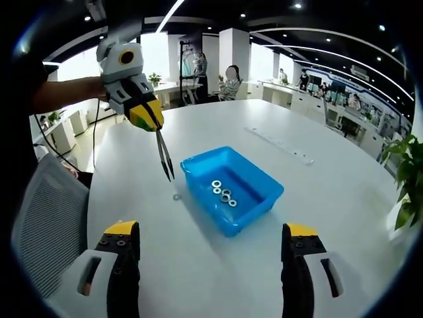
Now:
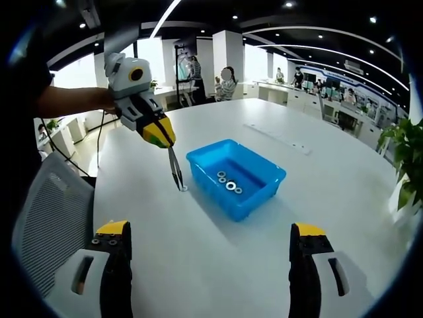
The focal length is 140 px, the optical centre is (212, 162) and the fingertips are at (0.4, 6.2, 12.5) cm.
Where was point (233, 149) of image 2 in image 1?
[231, 157]
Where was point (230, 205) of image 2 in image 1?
[222, 221]
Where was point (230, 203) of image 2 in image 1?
[222, 220]
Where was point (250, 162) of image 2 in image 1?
[247, 173]
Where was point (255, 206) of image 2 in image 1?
[249, 222]
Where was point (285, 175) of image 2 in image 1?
[282, 191]
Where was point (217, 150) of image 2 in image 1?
[214, 157]
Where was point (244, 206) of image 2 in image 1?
[236, 225]
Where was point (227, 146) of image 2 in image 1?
[225, 154]
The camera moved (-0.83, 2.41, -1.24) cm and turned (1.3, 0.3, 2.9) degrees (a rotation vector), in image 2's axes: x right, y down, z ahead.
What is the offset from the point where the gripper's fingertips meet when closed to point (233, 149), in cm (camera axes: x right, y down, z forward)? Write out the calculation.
Same point in image 1: (231, 157)
Lens distortion: small
With the camera's turn undone = (231, 157) rotated by (-1.3, -0.3, -2.9) degrees = (230, 159)
Shift in y = 159 - 149 = 10 px
Pixels from centre = 159 - 162 = -3 px
Depth = (focal length * move down - pixels from centre * move ahead) / shift = (140 * 2.41 - (-3) * (-1.24)) / 10 = (337.4 - 3.72) / 10 = 333.68 / 10 = 33.4 cm
Right of the camera = (x - centre x) * depth / focal length = (233 - 212) * 33.4 / 140 = 5.0 cm
Down from the camera = (y - centre y) * depth / focal length = (149 - 162) * 33.4 / 140 = -3.1 cm
Offset = (right, down, depth) - fingertips = (5.0, -3.1, 33.4) - (0.4, 6.2, 12.5) = (4.6, -9.3, 20.9) cm
Would closing now pinch that exact spot? no
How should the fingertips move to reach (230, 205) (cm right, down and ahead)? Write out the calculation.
Same point in image 1: (222, 221)
Lens distortion: too large to triangulate
Depth by eye: about 19.7 cm
Right of the camera: about 2.6 cm
Down from the camera: about 6.3 cm
Offset = (right, down, depth) - fingertips = (2.6, 6.3, 19.7) - (0.4, 6.2, 12.5) = (2.2, 0.1, 7.2) cm
Would closing now pinch that exact spot? no
